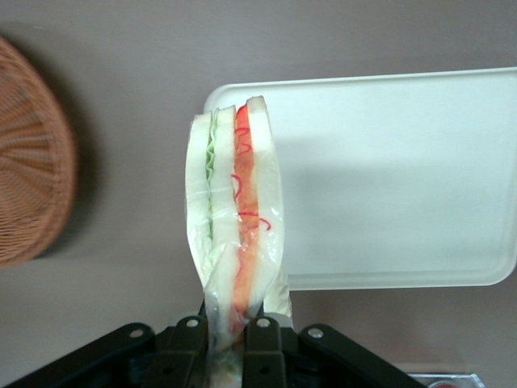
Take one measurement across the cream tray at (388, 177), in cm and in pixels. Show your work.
True size: about 26.8 cm
Edge pixels: (359, 78), (372, 288)
Size in the image = sqrt((372 - 359)^2 + (288 - 78)^2) = 210 px
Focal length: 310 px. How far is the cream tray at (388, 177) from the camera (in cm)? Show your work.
Distance = focal length * true size / size in the image = 310 * 26.8 / 210 = 39.6 cm
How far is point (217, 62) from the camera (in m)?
0.36
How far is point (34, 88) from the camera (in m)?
0.32
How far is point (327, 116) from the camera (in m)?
0.36
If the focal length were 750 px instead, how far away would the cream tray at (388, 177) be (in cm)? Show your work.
Distance = focal length * true size / size in the image = 750 * 26.8 / 210 = 95.7 cm
